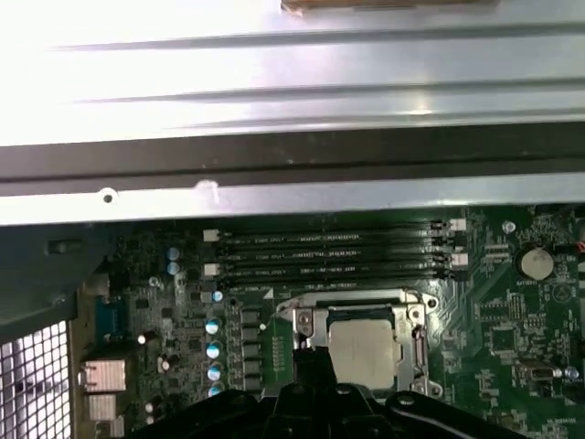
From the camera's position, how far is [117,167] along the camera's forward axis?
83 millimetres

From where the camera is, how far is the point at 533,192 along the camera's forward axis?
8.2 cm

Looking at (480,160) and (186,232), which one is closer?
(480,160)

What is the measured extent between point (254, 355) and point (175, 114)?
0.574 ft

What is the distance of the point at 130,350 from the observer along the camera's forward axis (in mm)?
216

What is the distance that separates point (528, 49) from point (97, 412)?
0.366 m

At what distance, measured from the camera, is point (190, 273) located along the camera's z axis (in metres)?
0.232

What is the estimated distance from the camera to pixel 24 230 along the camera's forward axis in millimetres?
129

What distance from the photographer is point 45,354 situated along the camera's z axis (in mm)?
178

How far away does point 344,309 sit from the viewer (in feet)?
0.740

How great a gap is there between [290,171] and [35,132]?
0.258 meters

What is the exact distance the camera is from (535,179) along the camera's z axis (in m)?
0.082

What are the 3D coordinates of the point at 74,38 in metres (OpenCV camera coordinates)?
(-0.155, -0.132, 0.257)

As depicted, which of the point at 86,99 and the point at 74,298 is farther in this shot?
the point at 86,99

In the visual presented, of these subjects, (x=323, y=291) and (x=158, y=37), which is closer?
(x=323, y=291)

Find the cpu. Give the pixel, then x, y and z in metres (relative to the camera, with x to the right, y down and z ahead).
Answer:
(363,351), at (0.045, 0.079, 0.222)

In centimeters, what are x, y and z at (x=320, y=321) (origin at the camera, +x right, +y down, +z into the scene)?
(1.8, 6.0, 22.2)

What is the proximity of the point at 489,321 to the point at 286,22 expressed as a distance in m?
0.244
